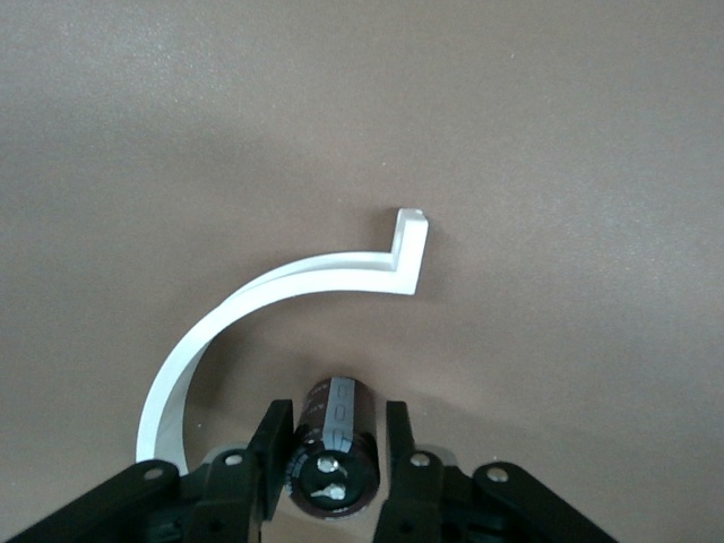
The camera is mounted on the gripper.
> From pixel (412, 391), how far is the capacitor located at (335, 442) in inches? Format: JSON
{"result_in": 2.0}
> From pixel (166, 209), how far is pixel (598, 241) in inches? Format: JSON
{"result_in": 6.4}
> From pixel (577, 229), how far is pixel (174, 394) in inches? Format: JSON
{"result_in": 6.3}
